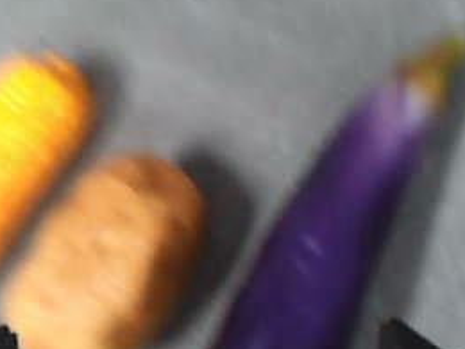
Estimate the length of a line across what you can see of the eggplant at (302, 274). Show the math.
Real size ≈ 3.9 cm
Edge pixels: (257, 256), (362, 299)
Size in pixels = sqrt((362 - 257)^2 + (299 - 256)^2) = 113 px
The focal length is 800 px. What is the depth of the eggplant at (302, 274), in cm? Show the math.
Distance from the camera = focal length * real size / size in pixels = 800 * 3.9 / 113 = 27.6 cm
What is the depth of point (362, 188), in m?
0.281
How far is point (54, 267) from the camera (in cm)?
30.8
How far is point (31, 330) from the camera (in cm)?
30.8
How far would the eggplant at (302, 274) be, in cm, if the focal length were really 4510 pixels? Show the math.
Distance from the camera = focal length * real size / size in pixels = 4510 * 3.9 / 113 = 155.7 cm
